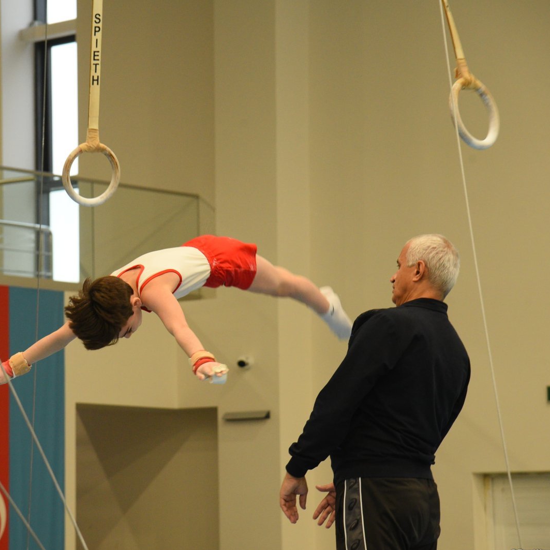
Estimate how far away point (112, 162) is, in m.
7.02
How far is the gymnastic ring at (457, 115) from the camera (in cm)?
748.4
